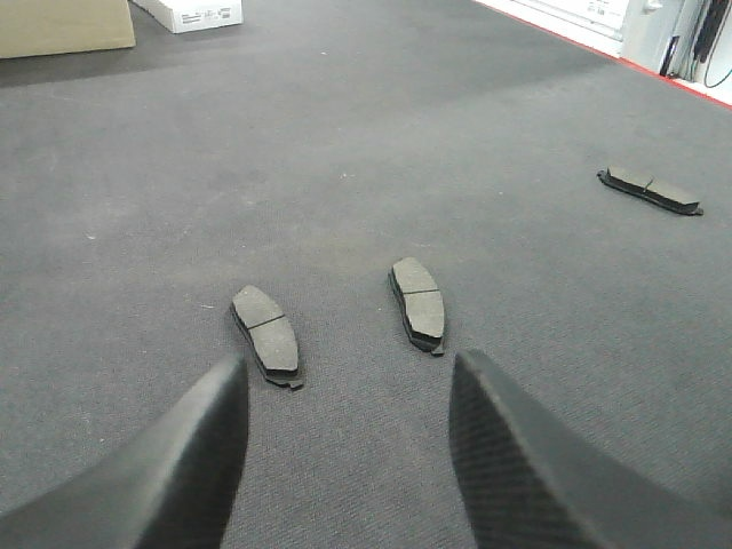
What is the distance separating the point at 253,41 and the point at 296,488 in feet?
2.820

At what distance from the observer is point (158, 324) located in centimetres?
45.9

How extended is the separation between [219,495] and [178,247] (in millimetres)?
462

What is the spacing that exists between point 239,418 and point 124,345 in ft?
1.186

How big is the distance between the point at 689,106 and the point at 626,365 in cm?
57.5

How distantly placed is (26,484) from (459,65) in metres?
0.852

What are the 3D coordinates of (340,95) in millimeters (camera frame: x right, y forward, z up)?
(-16, 841, 230)

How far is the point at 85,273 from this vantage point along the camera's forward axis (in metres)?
0.503

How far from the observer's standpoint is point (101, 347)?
0.438 meters

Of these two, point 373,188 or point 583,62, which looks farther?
point 583,62

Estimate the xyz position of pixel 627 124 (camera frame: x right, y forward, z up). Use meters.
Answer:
(0.383, 0.786, 0.174)

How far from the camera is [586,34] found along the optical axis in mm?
1074

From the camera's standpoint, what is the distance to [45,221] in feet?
1.851

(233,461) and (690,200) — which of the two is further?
(690,200)

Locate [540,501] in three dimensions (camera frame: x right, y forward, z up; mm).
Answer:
(25, 76, -34)

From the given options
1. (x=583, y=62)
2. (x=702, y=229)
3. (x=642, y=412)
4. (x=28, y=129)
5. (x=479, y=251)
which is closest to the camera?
(x=642, y=412)

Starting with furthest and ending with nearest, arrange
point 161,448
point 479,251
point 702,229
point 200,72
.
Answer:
point 200,72, point 702,229, point 479,251, point 161,448

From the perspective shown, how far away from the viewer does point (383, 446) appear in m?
0.379

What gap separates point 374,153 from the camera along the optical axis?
27.45 inches

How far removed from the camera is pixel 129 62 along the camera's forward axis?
3.005 ft

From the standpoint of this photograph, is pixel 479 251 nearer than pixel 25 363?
No

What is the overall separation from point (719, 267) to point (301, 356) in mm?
410

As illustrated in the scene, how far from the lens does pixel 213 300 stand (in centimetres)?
48.2
